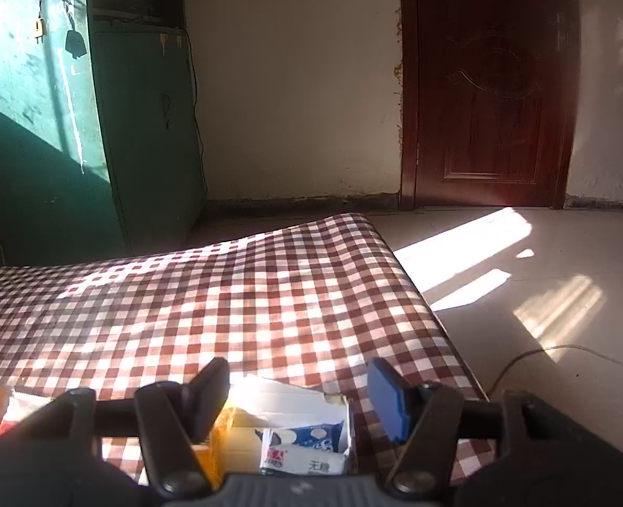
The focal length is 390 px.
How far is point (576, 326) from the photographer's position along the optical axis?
100.1 centimetres

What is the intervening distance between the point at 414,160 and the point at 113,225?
1.264 meters

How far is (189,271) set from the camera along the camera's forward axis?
1.758 feet

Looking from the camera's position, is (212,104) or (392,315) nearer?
(392,315)

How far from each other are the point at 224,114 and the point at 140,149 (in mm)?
620

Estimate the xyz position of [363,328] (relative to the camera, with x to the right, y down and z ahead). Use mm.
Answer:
(56, 79, 408)

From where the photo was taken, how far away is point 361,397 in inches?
12.78

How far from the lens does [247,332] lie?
0.419m

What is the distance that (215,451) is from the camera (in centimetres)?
24.5

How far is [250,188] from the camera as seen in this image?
165.7cm

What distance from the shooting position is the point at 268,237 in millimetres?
633

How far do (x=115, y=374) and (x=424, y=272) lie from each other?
1113 mm

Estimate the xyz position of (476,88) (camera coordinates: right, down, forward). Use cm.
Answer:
(71.5, -72.0, 149.1)

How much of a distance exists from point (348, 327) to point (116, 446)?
10.37 inches

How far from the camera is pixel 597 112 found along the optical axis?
60.36 inches

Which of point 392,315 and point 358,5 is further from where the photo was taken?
point 358,5

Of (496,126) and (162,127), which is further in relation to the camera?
(496,126)

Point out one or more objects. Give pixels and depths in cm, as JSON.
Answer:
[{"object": "green biscuit box", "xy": [304, 458], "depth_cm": 22.3}]
